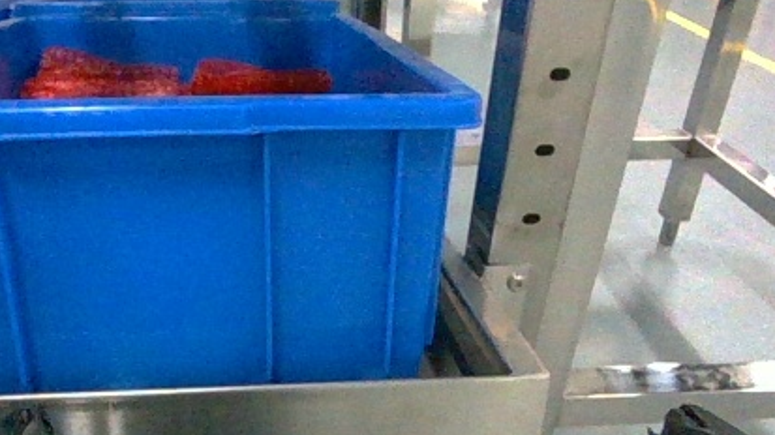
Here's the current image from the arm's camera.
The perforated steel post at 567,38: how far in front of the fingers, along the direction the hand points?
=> 373 mm
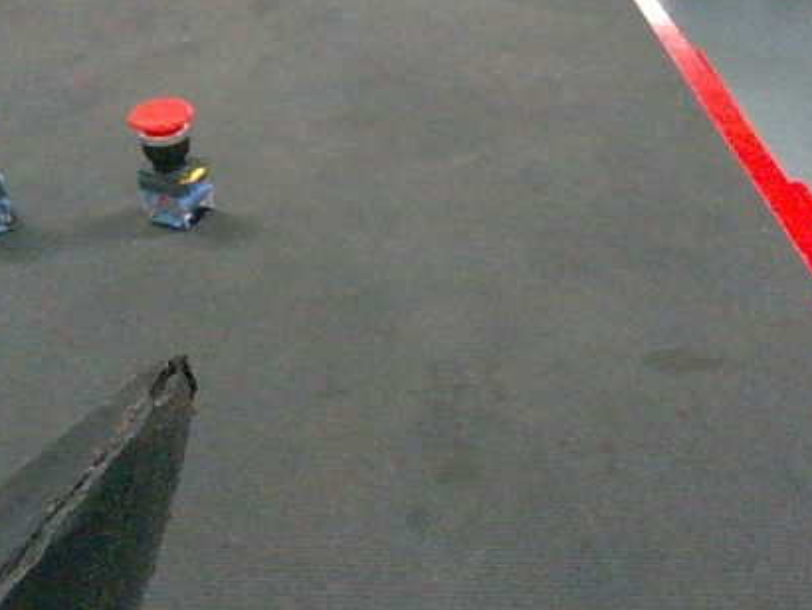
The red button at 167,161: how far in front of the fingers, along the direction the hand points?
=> 361 mm
